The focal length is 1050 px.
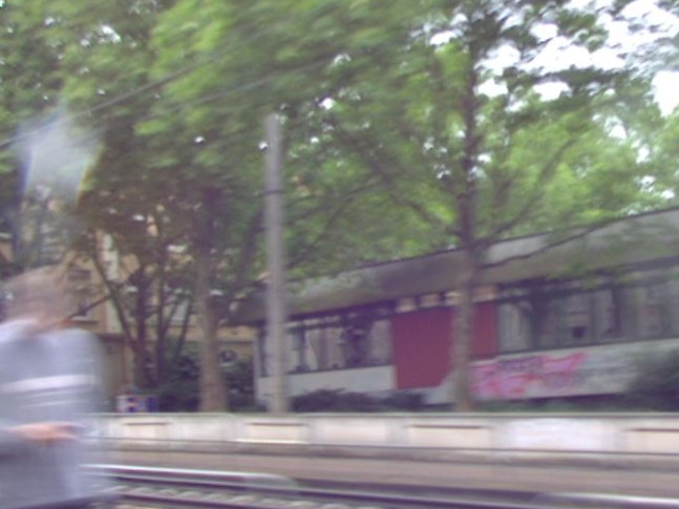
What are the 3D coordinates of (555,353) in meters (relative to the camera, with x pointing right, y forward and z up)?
(6.57, 31.11, -2.86)

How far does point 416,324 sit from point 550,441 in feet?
66.8

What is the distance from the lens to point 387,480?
14.0 m

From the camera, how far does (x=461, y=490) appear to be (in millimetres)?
13001

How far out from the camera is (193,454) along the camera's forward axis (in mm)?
6096

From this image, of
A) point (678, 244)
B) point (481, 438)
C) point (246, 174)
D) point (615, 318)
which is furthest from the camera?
point (615, 318)

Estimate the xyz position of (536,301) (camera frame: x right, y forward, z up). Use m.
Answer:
(6.11, 31.86, -1.39)

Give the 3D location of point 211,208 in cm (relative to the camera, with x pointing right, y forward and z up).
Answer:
(-356, 3074, 122)

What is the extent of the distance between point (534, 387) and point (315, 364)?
15.5m

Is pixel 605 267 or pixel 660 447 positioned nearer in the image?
pixel 660 447

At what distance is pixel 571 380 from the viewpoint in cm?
2841

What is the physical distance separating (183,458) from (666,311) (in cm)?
3155

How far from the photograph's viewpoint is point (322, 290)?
38.4 metres

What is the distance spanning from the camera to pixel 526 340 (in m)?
33.4

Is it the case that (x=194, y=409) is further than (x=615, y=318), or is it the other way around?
(x=194, y=409)

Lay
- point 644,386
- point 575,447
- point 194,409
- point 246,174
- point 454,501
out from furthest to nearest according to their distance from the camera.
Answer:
point 194,409, point 246,174, point 644,386, point 575,447, point 454,501

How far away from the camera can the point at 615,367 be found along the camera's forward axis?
90.7 feet

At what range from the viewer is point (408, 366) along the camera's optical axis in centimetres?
3551

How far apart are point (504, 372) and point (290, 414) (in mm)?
12625

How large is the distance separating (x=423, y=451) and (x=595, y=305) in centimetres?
2122

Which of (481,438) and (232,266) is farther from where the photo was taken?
(232,266)

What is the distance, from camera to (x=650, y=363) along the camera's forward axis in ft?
84.2

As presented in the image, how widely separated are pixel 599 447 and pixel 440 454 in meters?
3.06
